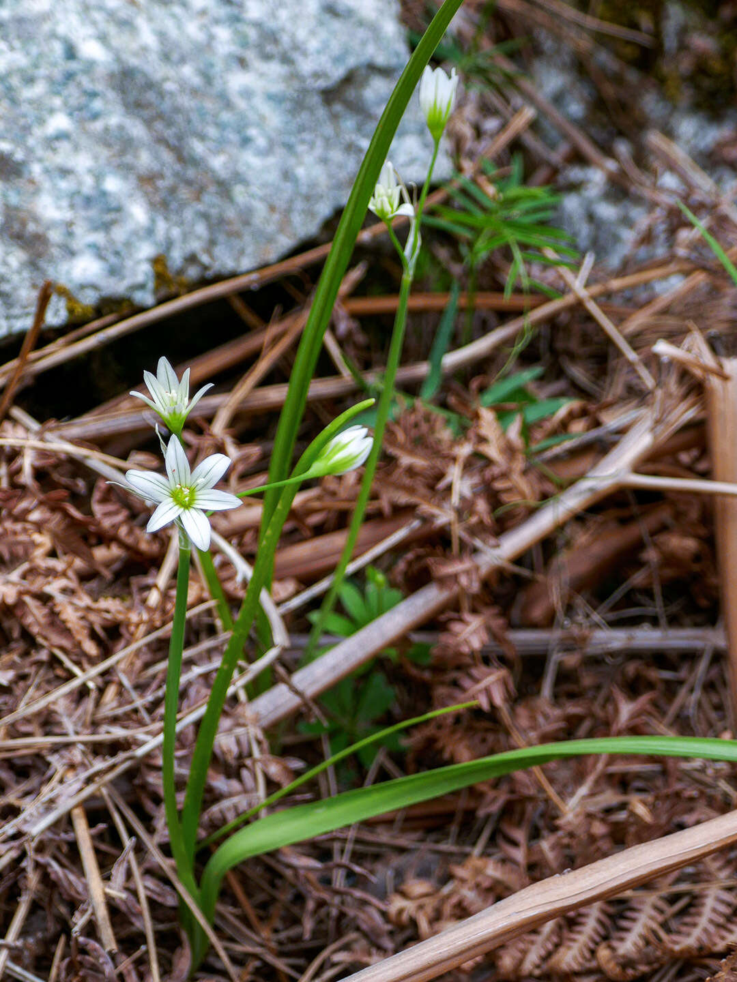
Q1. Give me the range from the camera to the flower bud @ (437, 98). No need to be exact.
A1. 18 cm

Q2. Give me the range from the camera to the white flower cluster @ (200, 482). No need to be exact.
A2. 15 cm

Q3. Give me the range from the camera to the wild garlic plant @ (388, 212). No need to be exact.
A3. 18 cm

